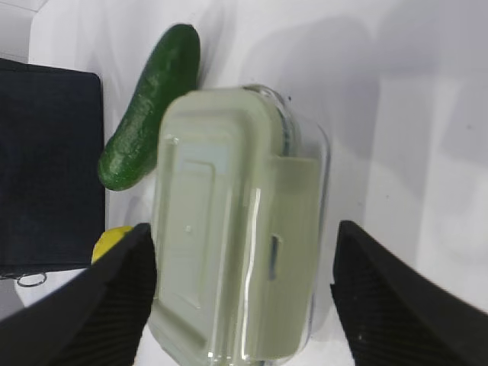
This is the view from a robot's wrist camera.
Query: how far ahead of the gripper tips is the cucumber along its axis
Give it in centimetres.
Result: Roughly 18.1 centimetres ahead of the tips.
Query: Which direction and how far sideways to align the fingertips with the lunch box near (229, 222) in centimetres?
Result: Roughly 0.5 centimetres to the left for the lunch box.
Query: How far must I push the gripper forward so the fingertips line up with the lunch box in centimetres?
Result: 4.2 centimetres.
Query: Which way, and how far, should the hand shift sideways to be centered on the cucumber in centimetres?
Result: About 6.7 centimetres to the left.
